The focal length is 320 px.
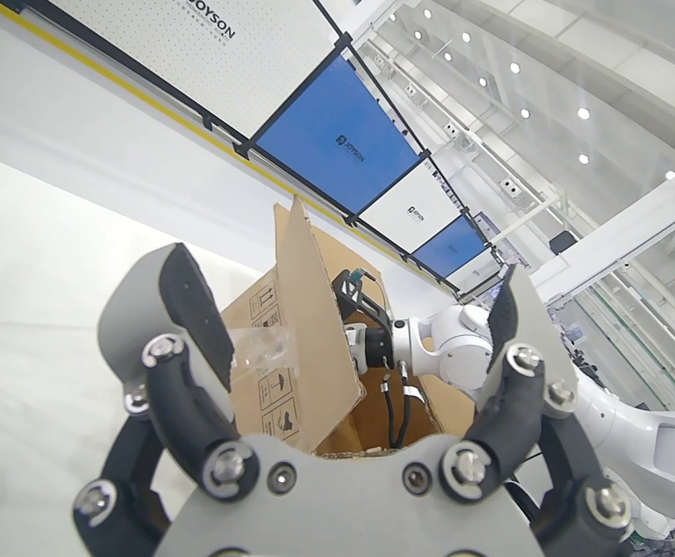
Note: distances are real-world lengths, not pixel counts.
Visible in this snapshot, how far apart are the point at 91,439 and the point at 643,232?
805.0cm

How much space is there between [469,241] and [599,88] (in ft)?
17.891

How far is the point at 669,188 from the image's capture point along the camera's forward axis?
5383mm

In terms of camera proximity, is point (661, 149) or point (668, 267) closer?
point (661, 149)

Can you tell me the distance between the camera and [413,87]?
7.585 m

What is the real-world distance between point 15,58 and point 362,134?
2.208 metres

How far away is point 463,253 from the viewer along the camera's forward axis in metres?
4.948

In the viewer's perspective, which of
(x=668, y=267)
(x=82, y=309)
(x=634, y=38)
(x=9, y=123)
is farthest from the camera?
(x=668, y=267)

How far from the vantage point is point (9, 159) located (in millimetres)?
1022

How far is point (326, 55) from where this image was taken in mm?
2107

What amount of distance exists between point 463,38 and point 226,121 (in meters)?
8.251

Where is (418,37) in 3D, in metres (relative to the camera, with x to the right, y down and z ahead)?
(2.160, -6.467, 7.909)

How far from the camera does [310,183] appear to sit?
2.966 metres

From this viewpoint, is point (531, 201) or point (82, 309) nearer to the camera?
point (82, 309)

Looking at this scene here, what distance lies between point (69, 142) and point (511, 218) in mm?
8550

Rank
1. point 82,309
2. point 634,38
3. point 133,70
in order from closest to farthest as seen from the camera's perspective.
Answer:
1. point 82,309
2. point 133,70
3. point 634,38

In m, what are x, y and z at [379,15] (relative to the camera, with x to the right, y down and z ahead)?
(0.976, -6.228, 6.958)

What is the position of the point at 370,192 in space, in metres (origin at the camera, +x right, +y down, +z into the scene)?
(0.347, -0.906, 3.314)

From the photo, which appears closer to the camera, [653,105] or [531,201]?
[653,105]

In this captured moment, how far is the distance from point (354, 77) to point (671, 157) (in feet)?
24.796

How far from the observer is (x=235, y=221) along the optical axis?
185.6cm

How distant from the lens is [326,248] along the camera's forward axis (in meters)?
0.569

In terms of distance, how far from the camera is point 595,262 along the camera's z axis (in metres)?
5.972
